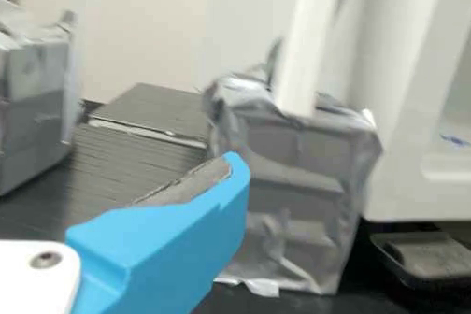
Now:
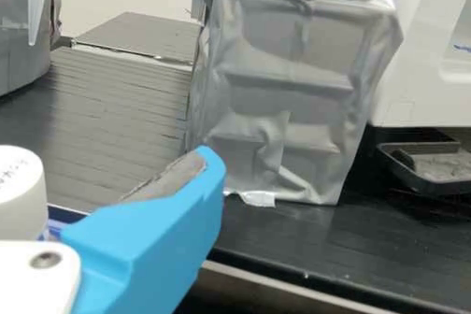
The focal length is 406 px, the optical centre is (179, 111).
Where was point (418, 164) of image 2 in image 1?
[407, 256]
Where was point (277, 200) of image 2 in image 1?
[281, 290]
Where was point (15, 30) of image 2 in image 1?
[47, 120]
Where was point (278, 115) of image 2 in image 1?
[280, 212]
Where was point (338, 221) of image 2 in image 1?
[337, 312]
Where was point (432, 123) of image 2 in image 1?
[419, 217]
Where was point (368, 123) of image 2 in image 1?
[361, 217]
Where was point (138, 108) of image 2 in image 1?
[152, 189]
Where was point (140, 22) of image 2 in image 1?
[152, 94]
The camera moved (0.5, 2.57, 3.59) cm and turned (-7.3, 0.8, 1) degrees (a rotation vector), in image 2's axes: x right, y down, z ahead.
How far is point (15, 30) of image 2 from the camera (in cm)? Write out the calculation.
In image 1: (47, 120)
Lens distortion: small
Corrected for the turn = (47, 120) rotated by (7.3, -0.8, -1) degrees = (40, 70)
Shift in y = 70 − 30 = 40 px
Pixels from centre = 70 − 111 = -41 px
Depth = (focal length × move down − pixels from centre × move ahead) / shift = (406 × 2.57 − (-41) × 3.59) / 40 = (1043.42 − (-147.19)) / 40 = 1190.61 / 40 = 29.8 cm
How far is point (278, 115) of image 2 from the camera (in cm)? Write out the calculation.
In image 1: (280, 212)
Lens distortion: small
Corrected for the turn = (280, 212) rotated by (7.3, -0.8, -1) degrees = (273, 157)
Shift in y = 157 − 115 = 42 px
Pixels from centre = 157 − 111 = 46 px
Depth = (focal length × move down − pixels from centre × move ahead) / shift = (406 × 2.57 − 46 × 3.59) / 42 = (1043.42 − 165.14) / 42 = 878.28 / 42 = 20.9 cm
